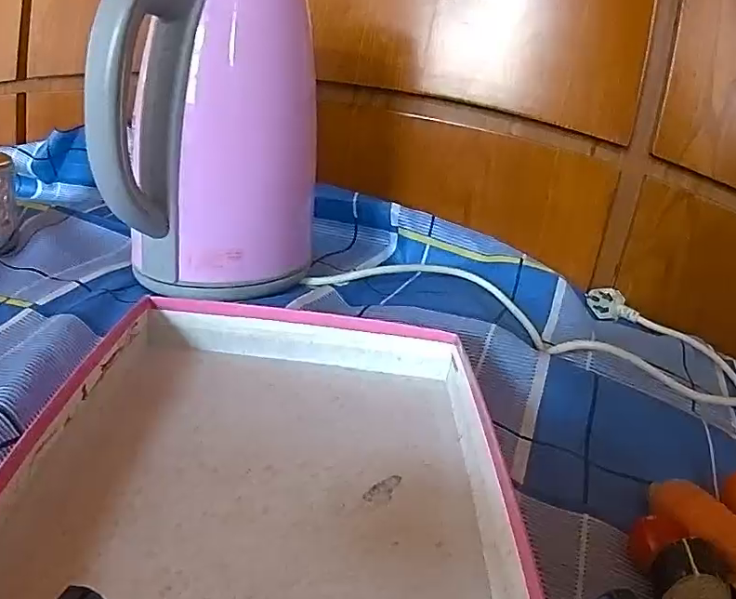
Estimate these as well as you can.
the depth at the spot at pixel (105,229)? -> 20.4 inches
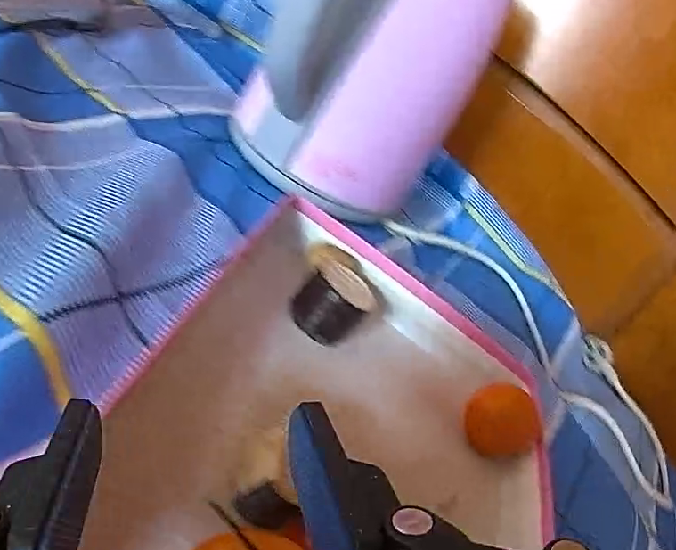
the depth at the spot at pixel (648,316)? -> 20.3 inches
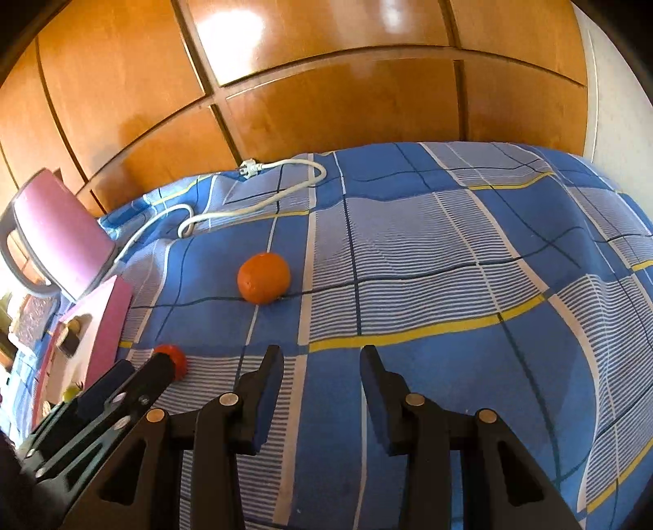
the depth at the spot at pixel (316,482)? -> 3.8 inches
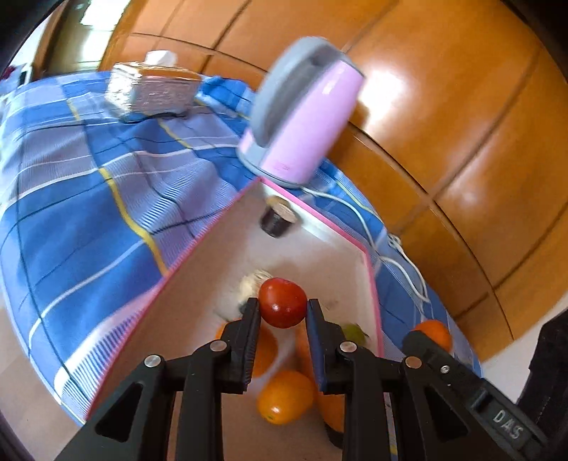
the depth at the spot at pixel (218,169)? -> 11.2 inches
